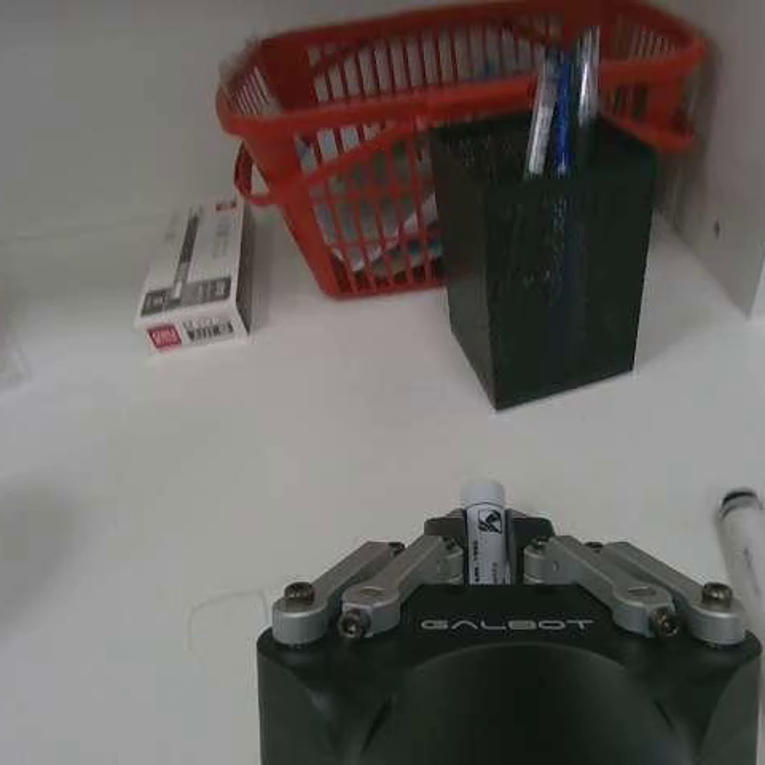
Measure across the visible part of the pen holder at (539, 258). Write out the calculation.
Real size ≈ 9.5 cm
Endpoints: (443, 268), (648, 248)
Size in pixels = √((648 - 443)² + (268 - 248)²) = 206 px
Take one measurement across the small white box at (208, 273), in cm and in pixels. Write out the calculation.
Real size ≈ 5.9 cm
Endpoints: (149, 273), (247, 273)
Size in pixels = 247 - 149 = 98 px
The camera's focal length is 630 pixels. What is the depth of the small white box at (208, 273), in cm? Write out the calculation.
Depth = focal length · real size / size in pixels = 630 · 5.9 / 98 = 37.9 cm
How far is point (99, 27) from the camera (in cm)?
39.9
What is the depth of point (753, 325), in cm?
31.8
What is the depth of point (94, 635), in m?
0.224
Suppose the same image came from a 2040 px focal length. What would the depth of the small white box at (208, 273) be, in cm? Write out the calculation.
Depth = focal length · real size / size in pixels = 2040 · 5.9 / 98 = 122.8 cm
